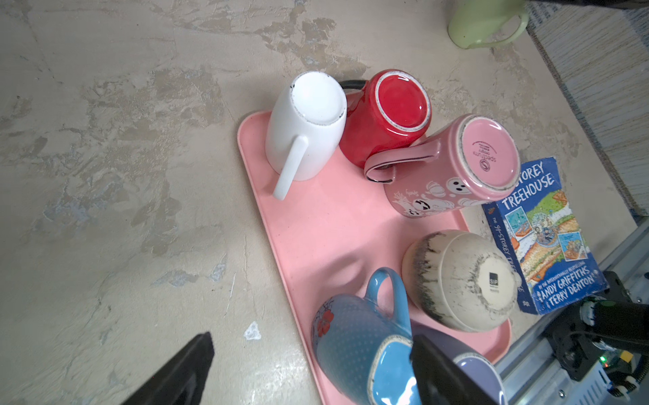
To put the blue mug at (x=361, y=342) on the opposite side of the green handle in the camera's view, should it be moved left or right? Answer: right
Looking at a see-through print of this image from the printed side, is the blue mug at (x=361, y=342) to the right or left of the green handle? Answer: left
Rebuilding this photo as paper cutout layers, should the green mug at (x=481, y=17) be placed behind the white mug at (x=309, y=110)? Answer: yes
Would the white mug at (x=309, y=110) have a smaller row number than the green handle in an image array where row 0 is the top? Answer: no
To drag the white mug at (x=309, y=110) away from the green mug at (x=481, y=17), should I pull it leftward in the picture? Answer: yes
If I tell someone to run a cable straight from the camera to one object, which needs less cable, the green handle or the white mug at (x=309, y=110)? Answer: the white mug
